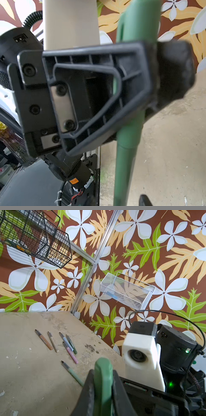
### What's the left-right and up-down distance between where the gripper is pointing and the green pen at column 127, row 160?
0.3 inches to the right, 1.4 inches up.

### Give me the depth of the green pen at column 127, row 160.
3.0 inches.

